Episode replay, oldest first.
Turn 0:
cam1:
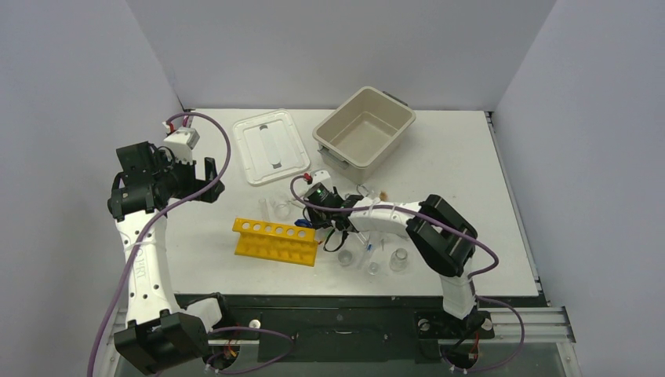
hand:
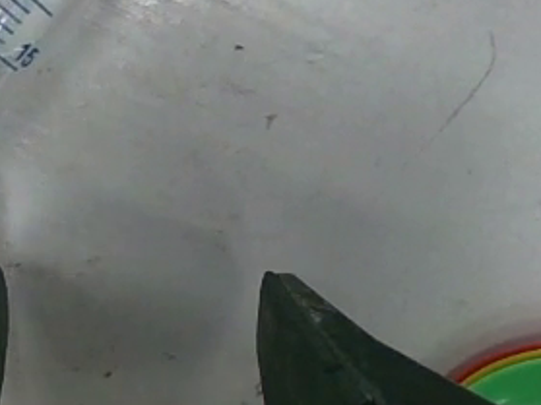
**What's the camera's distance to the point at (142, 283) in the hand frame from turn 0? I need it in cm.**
16.0 cm.

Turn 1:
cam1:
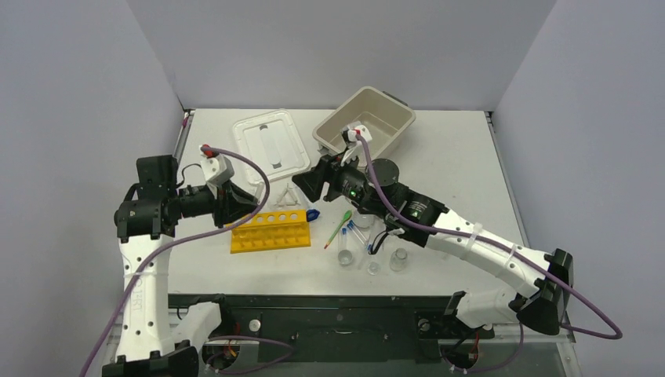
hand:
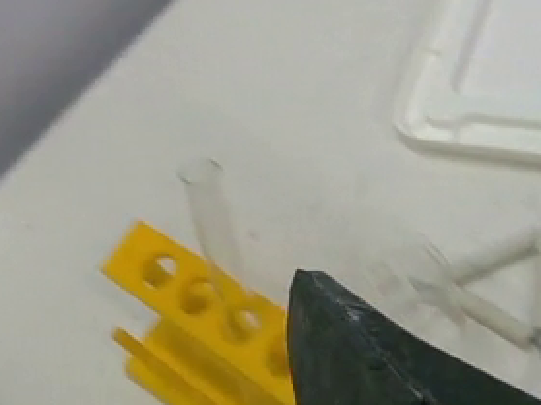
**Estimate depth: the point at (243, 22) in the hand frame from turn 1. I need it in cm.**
68.1 cm.

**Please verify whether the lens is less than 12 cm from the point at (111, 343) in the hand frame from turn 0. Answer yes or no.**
No.

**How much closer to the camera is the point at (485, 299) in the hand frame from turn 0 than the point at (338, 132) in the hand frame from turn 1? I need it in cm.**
42.4 cm.

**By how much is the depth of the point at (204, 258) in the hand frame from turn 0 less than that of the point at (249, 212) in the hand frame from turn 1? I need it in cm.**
42.3 cm.

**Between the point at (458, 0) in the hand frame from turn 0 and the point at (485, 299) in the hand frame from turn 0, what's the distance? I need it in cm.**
5.7 cm.

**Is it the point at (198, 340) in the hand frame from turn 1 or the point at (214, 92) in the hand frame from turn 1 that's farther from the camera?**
The point at (214, 92) in the hand frame from turn 1.

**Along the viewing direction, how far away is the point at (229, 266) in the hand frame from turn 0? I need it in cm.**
16.2 cm.

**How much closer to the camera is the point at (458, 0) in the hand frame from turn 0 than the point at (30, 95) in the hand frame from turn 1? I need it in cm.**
56.7 cm.

